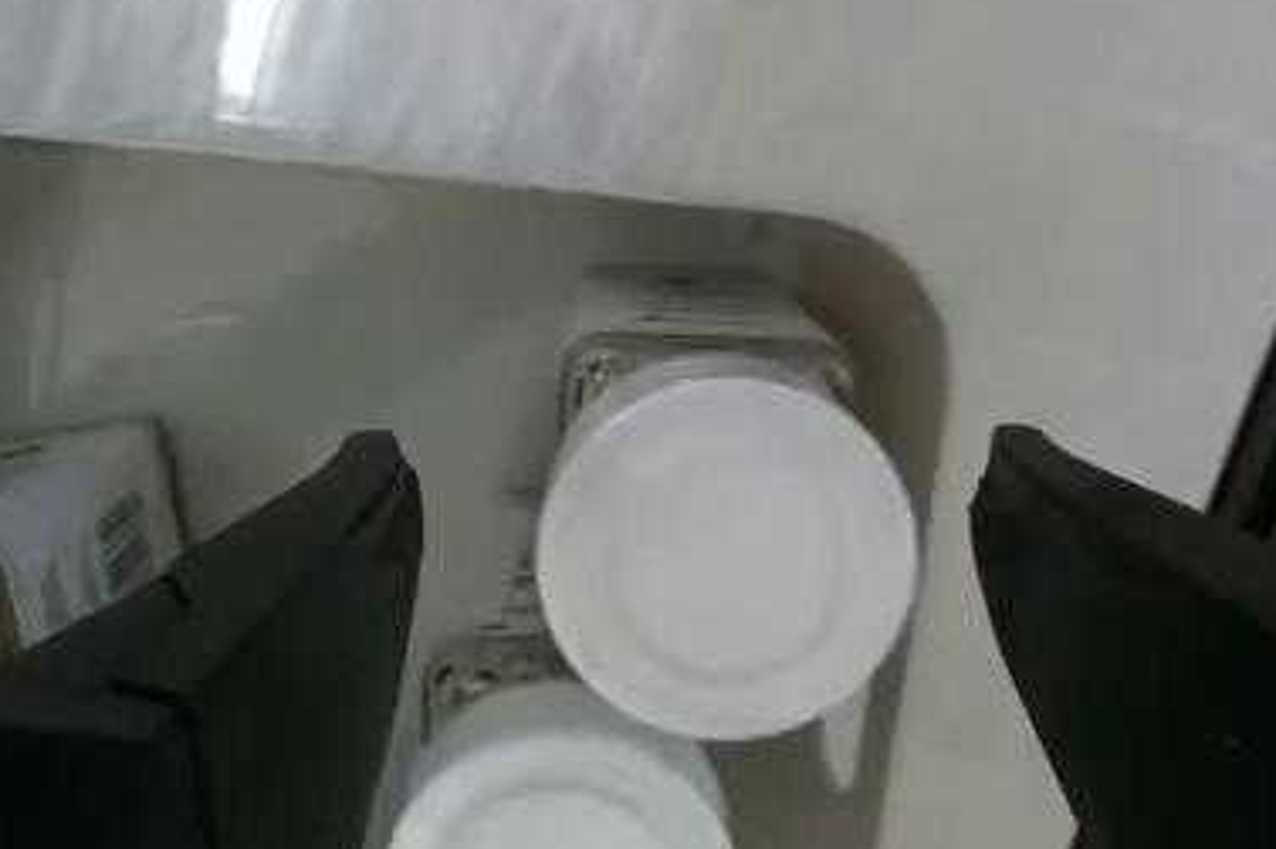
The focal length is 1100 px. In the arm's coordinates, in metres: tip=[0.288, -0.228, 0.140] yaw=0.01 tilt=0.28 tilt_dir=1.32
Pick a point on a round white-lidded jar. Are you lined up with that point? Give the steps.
Round white-lidded jar: pixel (729, 553)
Where the gripper would land: (666, 446)
Error right in the image: about 0.008 m
Error up in the image: about -0.013 m
Image right, in the arm's axes = (cos(yaw), sin(yaw)) = (cos(0.01), sin(0.01)) = (1.000, 0.010)
Image up, in the arm's axes = (-sin(yaw), cos(yaw)) = (-0.010, 1.000)
Move = error right * image right + error up * image up = 0.008 * (1.000, 0.010) + (-0.013) * (-0.010, 1.000) = (0.008, -0.013) m
Target = tip + move = (0.288, -0.228) + (0.008, -0.013) = (0.296, -0.241) m
Distance to move = sqrt(0.008^2 + (-0.013)^2) = 0.015 m
Lined up (within 0.02 m)? 0.015 < 0.02, so yes
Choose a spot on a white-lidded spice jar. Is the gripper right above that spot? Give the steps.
White-lidded spice jar: pixel (28, 529)
Where the gripper would land: (666, 446)
Error right in the image: about -0.099 m
Error up in the image: about -0.025 m
Image right, in the arm's axes = (cos(yaw), sin(yaw)) = (cos(0.01), sin(0.01)) = (1.000, 0.010)
Image up, in the arm's axes = (-sin(yaw), cos(yaw)) = (-0.010, 1.000)
Move = error right * image right + error up * image up = -0.099 * (1.000, 0.010) + (-0.025) * (-0.010, 1.000) = (-0.099, -0.026) m
Target = tip + move = (0.288, -0.228) + (-0.099, -0.026) = (0.189, -0.254) m
Distance to move = sqrt((-0.099)^2 + (-0.026)^2) = 0.102 m
Lined up (within 0.02 m)? 0.102 >= 0.02, so no
